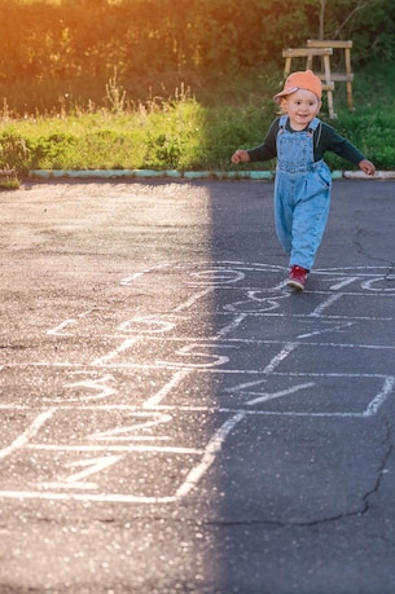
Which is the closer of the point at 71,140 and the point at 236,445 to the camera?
the point at 236,445

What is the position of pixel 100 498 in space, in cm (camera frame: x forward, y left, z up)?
(568, 37, -76)

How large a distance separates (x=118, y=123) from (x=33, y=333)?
12395 millimetres

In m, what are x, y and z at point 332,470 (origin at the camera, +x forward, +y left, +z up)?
(6.06, -0.54, -0.70)

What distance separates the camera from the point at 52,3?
86.3ft

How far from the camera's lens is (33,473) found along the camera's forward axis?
6013 mm

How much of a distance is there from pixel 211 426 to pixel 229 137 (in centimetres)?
1202

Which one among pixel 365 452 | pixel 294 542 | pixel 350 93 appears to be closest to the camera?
pixel 294 542

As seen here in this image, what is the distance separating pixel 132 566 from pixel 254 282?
18.4 ft

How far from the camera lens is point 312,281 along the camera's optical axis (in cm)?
1058

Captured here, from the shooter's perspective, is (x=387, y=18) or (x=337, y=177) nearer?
(x=337, y=177)

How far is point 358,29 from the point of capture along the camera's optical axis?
25.8m

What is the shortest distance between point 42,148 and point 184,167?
1.90 meters

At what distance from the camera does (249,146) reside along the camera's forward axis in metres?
18.1

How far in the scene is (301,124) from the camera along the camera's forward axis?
33.4 ft

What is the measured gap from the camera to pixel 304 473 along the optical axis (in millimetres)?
6024

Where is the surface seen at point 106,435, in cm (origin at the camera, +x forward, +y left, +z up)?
(657, 40, -60)

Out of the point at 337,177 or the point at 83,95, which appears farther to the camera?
the point at 83,95

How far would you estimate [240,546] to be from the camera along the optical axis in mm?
5182

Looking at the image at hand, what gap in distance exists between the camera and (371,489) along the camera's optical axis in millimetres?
5809

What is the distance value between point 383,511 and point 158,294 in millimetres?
4668

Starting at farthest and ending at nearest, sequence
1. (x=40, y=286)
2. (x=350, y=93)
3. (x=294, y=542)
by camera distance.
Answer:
(x=350, y=93)
(x=40, y=286)
(x=294, y=542)

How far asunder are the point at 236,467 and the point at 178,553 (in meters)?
1.02
